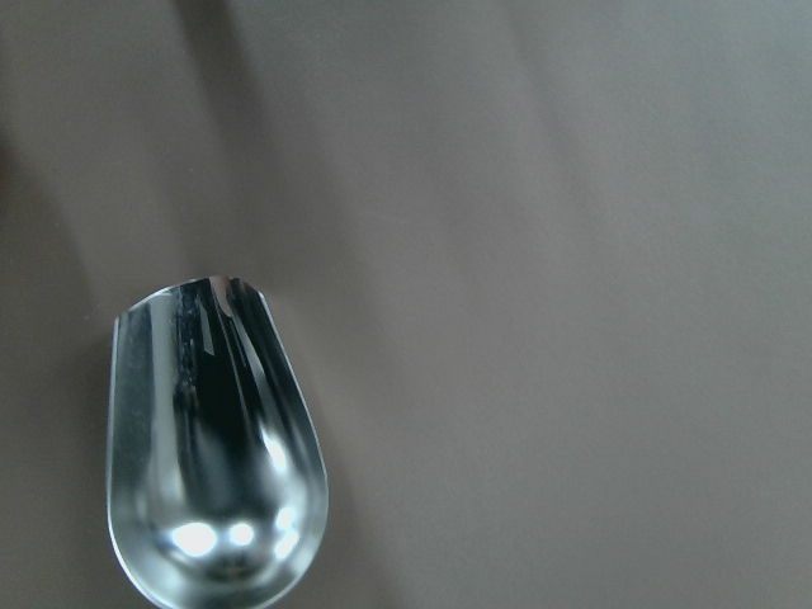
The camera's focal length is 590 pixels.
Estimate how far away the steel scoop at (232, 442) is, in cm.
26.5
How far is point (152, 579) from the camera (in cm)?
25.8
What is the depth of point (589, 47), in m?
0.293
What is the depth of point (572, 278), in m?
0.298
